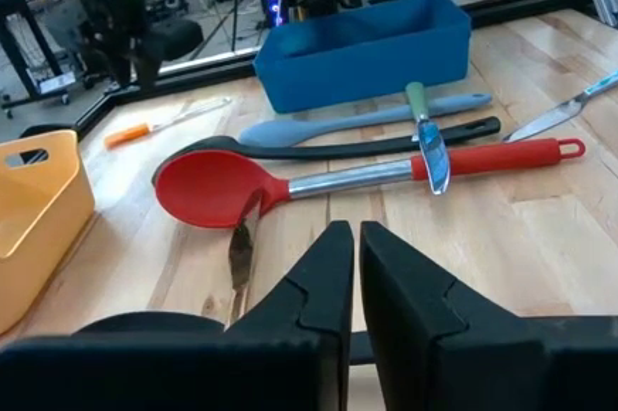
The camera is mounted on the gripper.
> Estimate how far the red spoon sits to the left or right of the gripper tips.
10.0 cm to the left.
> Does the TCP fall short of the red spoon after 19 cm along its heading? (yes/no)
Yes.
